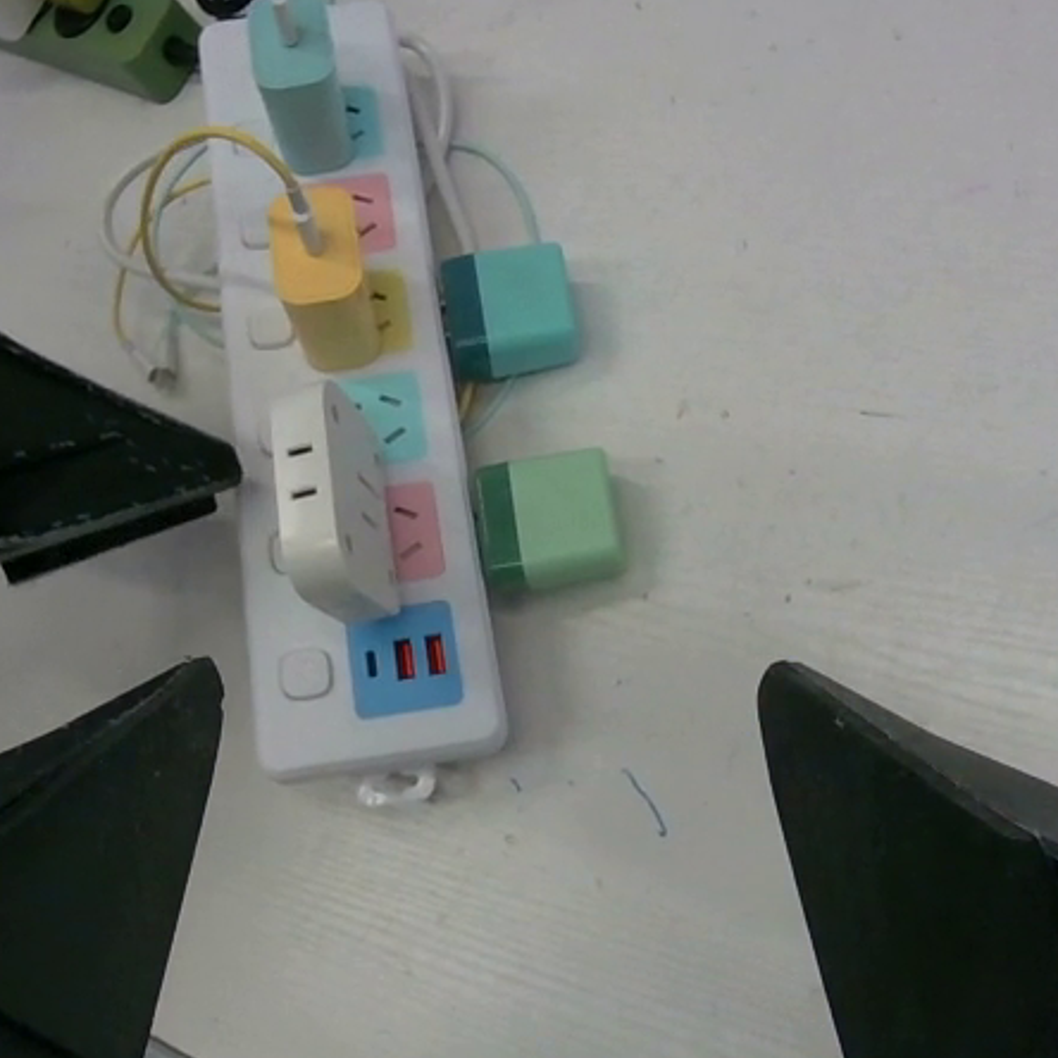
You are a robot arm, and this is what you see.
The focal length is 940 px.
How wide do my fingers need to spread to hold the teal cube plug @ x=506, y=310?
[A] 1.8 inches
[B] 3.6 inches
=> A
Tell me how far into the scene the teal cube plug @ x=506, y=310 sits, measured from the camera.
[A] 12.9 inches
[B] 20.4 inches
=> A
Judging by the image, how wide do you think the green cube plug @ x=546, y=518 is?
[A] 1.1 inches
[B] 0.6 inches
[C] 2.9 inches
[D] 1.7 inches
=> D
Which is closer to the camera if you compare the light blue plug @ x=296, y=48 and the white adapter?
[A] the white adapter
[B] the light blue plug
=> A
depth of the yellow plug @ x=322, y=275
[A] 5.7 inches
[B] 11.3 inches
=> B
